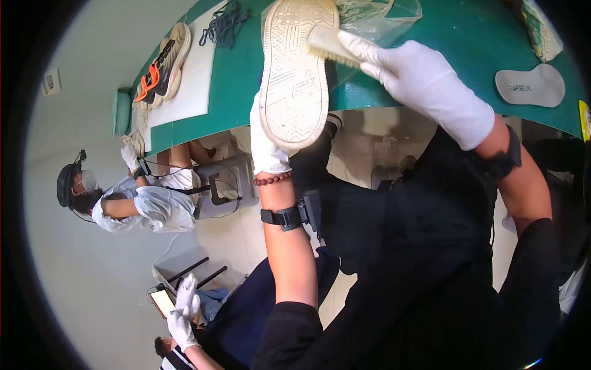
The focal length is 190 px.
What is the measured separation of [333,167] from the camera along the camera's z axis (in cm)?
104.6

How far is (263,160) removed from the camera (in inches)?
10.91

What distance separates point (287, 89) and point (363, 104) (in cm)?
12.0

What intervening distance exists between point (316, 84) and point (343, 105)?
7.0cm

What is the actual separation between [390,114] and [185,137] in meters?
0.919

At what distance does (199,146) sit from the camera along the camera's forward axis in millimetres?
971

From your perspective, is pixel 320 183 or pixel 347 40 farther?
pixel 320 183

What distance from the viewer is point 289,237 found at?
0.299m

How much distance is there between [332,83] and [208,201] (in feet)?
3.105

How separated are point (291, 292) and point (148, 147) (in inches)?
34.46

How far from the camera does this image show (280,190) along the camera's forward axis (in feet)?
0.967

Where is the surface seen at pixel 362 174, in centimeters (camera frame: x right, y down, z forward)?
(28.0, -4.8, 100.2)

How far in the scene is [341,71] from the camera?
261 mm

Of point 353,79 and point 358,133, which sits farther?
point 358,133

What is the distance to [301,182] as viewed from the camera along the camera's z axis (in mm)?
584

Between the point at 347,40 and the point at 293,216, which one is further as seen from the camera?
the point at 293,216

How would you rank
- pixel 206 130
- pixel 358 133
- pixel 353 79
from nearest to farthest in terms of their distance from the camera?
pixel 353 79 < pixel 206 130 < pixel 358 133

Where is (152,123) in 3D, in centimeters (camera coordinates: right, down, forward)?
(-68.1, -25.4, 56.4)

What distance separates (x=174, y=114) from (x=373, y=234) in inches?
26.85

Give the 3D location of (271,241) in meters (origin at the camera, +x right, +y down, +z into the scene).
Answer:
(-0.066, 0.098, 0.303)

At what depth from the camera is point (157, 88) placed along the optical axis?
372mm

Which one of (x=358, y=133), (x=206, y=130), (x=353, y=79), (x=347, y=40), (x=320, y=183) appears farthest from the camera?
(x=358, y=133)

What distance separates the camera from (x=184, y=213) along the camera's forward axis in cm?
76.7
